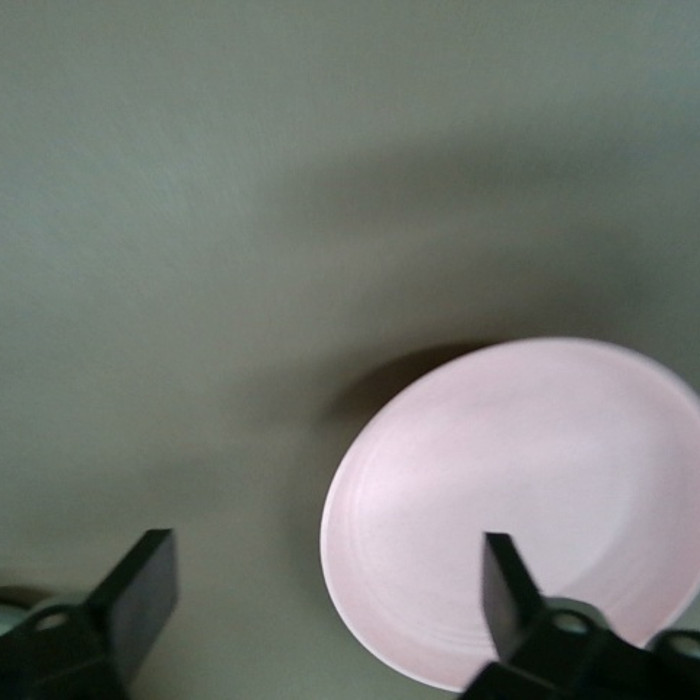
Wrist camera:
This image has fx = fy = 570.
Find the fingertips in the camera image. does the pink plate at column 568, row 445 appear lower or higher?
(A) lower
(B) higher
B
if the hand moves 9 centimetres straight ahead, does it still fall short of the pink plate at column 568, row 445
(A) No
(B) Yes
B
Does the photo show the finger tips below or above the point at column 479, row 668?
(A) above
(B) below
A
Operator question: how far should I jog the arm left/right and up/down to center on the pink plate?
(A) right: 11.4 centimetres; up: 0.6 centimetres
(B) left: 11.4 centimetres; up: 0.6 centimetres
A
